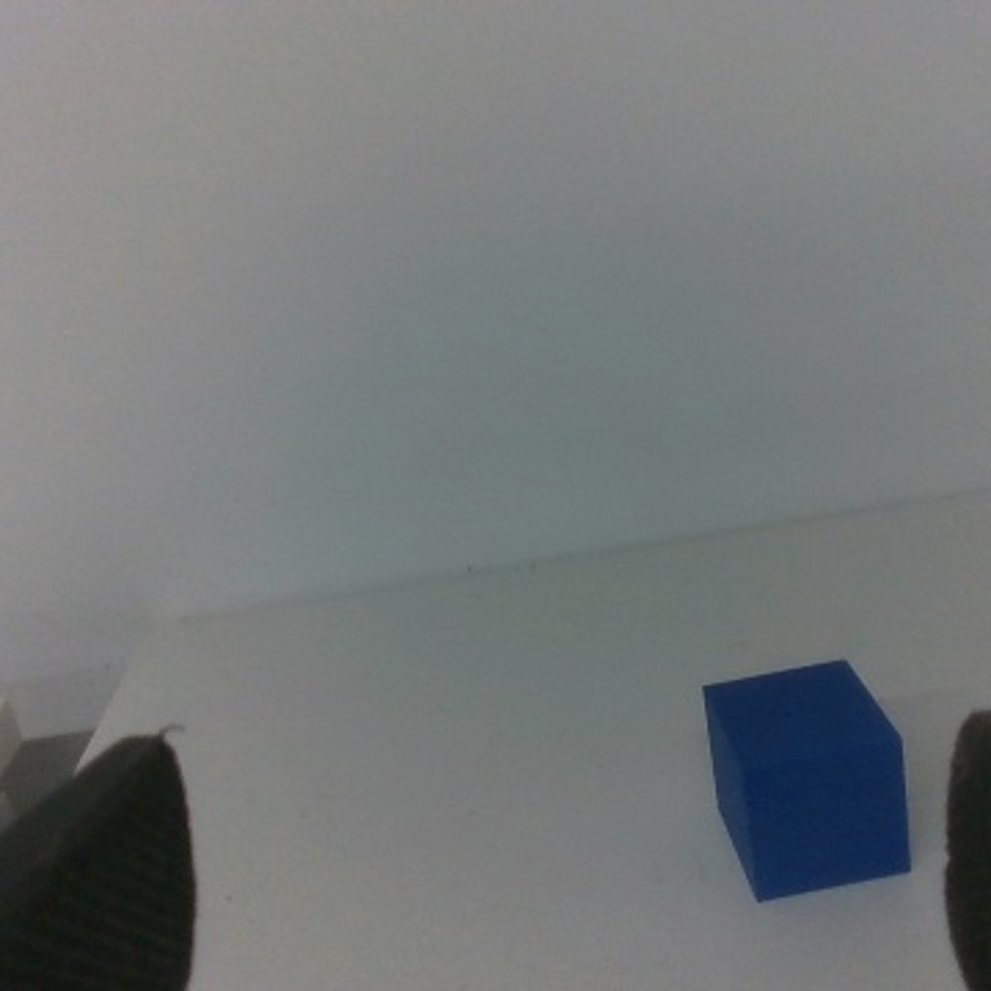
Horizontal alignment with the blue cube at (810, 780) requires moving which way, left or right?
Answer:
My answer: right.
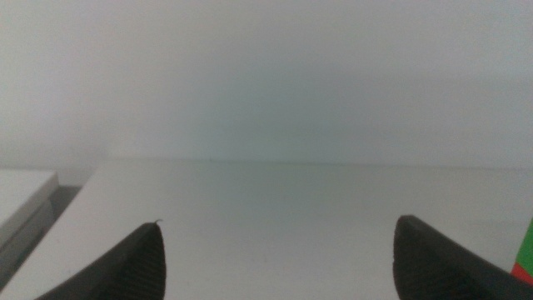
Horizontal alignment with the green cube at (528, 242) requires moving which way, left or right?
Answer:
My answer: right.
